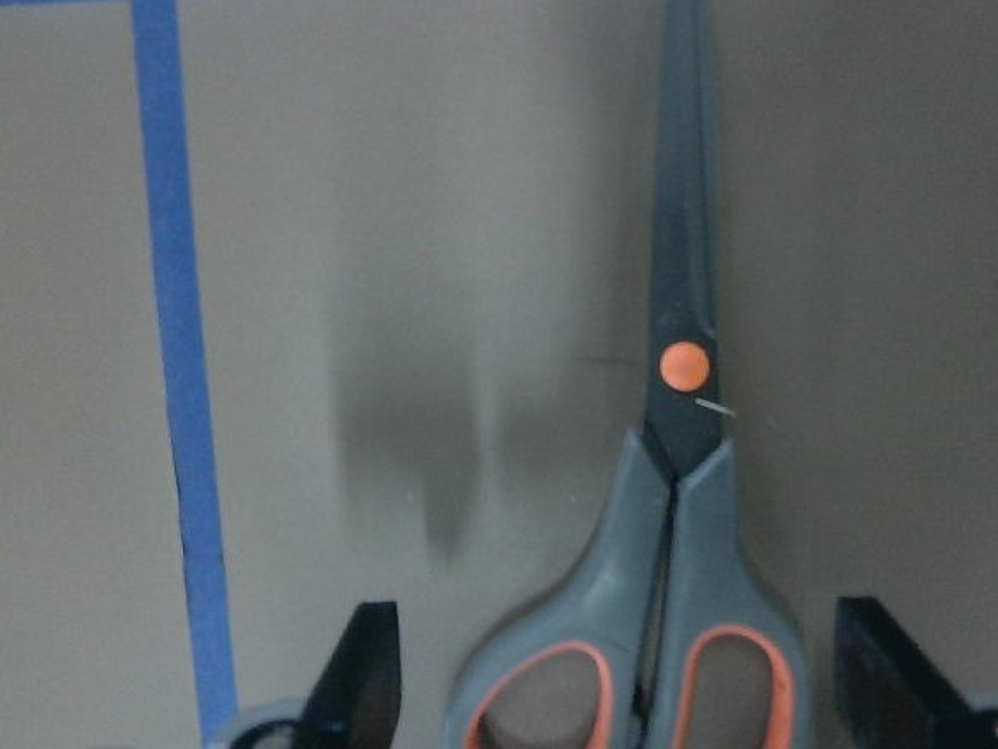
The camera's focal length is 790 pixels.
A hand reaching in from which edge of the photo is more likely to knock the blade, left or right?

right

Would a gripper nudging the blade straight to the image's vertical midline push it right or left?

left

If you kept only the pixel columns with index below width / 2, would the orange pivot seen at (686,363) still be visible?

no

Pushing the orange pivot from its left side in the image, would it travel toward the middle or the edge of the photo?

the edge

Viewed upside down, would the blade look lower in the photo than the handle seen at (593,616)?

yes

